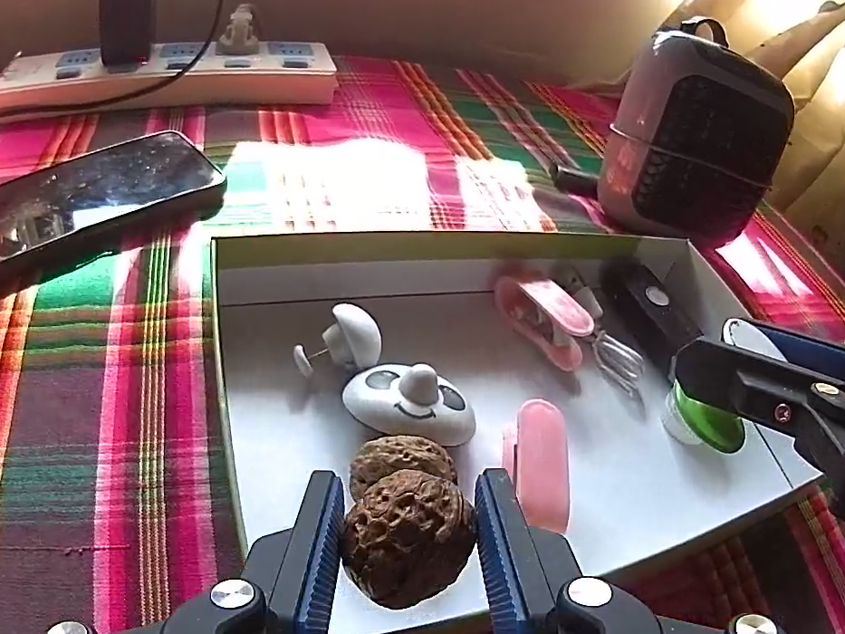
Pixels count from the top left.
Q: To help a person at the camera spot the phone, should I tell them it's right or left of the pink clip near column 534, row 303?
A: left
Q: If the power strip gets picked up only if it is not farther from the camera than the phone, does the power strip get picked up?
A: no
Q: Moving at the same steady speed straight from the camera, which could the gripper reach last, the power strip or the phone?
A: the power strip
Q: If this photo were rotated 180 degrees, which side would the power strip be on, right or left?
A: right
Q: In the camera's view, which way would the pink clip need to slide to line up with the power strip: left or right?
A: left
